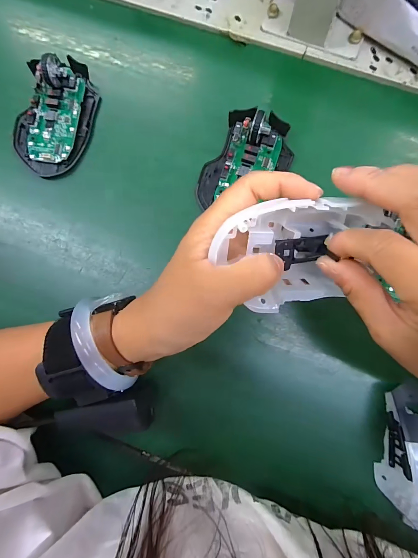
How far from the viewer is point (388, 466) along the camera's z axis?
0.240 meters

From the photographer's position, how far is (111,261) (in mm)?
271

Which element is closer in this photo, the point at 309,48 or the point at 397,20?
the point at 397,20

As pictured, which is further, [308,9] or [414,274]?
[308,9]

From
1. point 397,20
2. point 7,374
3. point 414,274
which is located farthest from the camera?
point 397,20

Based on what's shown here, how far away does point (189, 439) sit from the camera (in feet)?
0.852

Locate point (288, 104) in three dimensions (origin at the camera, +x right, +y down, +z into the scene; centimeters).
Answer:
(8.3, -18.0, 30.3)

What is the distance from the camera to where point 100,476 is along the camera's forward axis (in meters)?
0.246

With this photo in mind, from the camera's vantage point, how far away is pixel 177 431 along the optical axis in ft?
0.850

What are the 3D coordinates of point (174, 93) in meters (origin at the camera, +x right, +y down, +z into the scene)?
(-0.034, -0.181, 0.286)

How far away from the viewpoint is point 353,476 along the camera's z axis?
0.802 ft

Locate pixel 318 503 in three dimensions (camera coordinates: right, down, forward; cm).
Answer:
(9.4, 19.1, 24.9)

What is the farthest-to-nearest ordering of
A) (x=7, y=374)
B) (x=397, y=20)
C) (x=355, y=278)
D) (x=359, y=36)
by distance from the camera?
(x=359, y=36)
(x=397, y=20)
(x=7, y=374)
(x=355, y=278)

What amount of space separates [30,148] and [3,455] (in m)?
0.257

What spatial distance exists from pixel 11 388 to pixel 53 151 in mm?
210

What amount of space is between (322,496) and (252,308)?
0.195m

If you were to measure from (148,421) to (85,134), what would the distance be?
0.865 feet

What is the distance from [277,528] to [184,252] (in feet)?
0.636

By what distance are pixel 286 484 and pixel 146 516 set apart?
5.43 inches

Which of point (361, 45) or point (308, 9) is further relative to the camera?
point (361, 45)

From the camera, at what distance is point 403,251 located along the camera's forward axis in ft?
0.427

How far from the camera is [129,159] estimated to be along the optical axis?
28.5cm

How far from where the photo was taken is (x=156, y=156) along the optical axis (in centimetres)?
28.6
